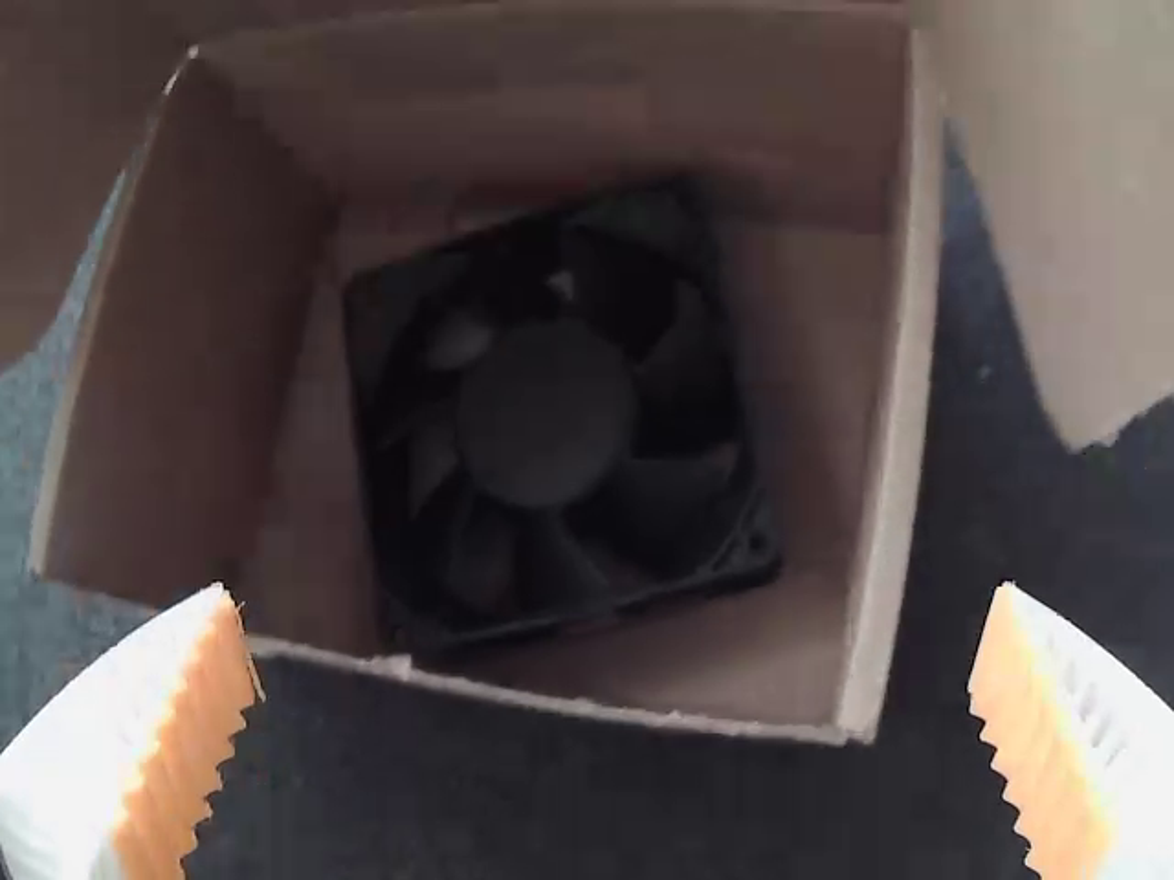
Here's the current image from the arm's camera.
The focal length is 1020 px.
which direction does the cardboard box at pixel 327,136 need to be dragged to reach the fan, right or left?
Right
Picture-wise, does getting the cardboard box at pixel 327,136 to the fan require moving it down or up?
Down
Based on the photo, is the fan narrow enough to grip with fingers that open to 4 centimetres?
No
